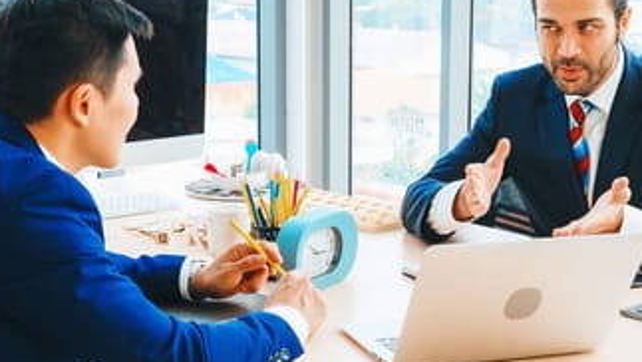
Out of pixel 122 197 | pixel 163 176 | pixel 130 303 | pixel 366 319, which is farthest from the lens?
pixel 163 176

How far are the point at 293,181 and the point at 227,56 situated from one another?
8.08 feet

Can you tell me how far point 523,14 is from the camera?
156 inches

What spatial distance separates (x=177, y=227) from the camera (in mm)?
2401

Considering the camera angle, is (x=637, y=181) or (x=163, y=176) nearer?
(x=637, y=181)

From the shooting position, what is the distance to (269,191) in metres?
2.11

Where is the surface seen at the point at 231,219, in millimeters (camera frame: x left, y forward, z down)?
(151, 2087, 66)

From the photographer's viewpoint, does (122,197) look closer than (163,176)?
Yes

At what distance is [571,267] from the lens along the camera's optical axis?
1485mm

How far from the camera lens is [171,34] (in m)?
2.68

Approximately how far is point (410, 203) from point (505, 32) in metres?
1.83

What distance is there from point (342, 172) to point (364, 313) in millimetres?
2805

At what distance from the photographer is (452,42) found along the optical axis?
4.14m

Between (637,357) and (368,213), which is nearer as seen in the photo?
(637,357)

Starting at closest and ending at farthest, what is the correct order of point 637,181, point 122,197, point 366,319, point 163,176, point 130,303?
point 130,303
point 366,319
point 637,181
point 122,197
point 163,176

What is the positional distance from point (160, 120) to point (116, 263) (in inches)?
32.7

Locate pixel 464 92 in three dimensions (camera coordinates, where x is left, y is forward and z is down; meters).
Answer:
(-0.49, 4.15, -0.30)

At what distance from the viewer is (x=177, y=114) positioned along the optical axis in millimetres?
2733

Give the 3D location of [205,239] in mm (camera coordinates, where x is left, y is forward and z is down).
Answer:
(212, 2273, 108)

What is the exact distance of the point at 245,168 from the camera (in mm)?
2476

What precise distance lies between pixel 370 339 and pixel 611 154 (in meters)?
0.80

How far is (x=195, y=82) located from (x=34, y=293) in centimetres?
139

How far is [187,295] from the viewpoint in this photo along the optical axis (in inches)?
73.6
